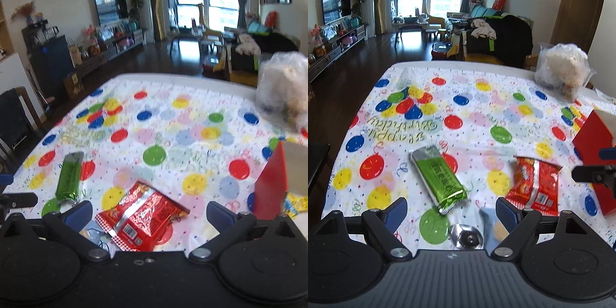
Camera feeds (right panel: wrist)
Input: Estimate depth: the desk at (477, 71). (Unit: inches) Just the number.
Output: 21.9
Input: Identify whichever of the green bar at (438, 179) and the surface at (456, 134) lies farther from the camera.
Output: surface at (456, 134)
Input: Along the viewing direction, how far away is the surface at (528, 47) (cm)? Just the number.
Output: 171.1
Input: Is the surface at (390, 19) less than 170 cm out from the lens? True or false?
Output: false
